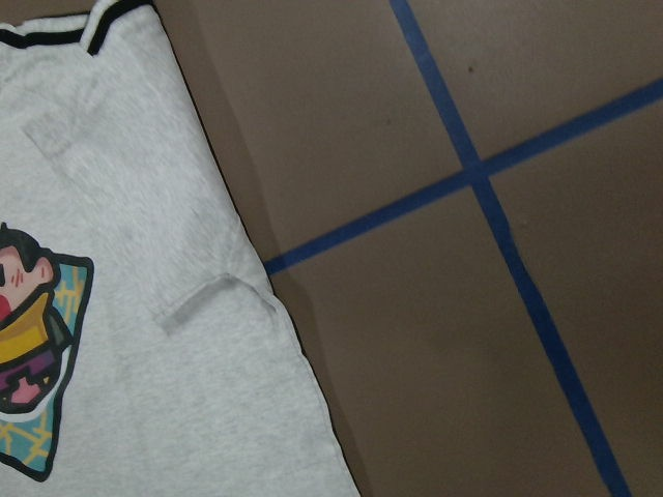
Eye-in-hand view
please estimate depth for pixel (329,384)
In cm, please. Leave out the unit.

29.6

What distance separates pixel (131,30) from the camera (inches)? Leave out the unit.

13.1

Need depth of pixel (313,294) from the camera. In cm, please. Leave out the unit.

30.3

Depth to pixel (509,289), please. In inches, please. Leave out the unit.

10.3

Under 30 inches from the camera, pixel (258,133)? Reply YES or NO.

YES.

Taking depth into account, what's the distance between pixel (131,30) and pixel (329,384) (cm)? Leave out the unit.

27.6

